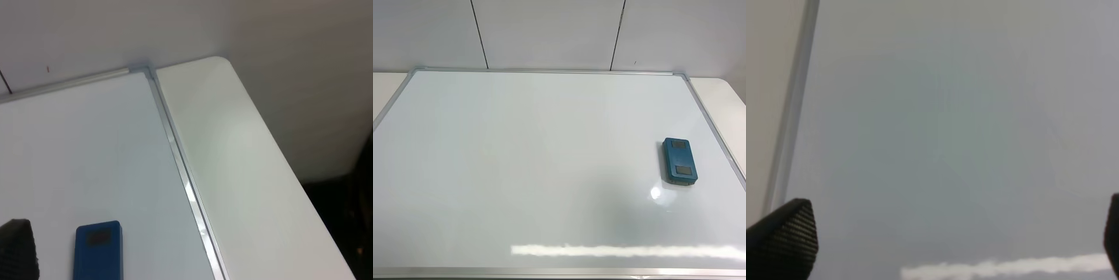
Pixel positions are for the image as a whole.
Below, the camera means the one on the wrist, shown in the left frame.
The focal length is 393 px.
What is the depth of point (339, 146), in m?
1.131
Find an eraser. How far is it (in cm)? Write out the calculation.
Location: (99, 268)
Opposite edges: (73, 265), (122, 265)
Span in pixels = 122 - 73 = 49 px
Actual span ~ 5.6 cm
Depth = focal length * actual span / span in pixels = 393 * 5.6 / 49 = 44.9 cm
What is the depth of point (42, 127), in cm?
63.6
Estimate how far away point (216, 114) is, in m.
0.658
